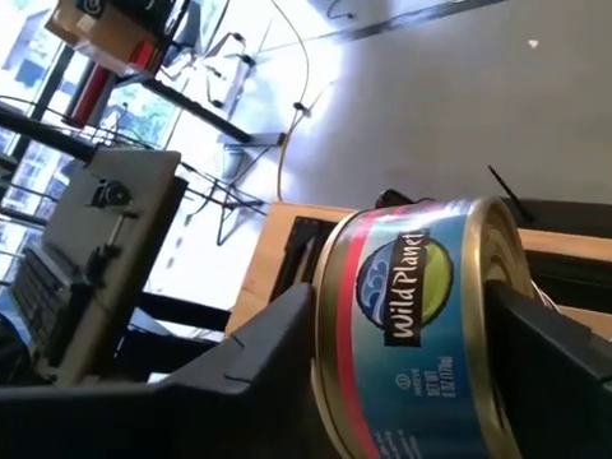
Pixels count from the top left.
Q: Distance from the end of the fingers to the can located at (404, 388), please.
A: The fingertips are 25 mm from the can located at (404, 388).
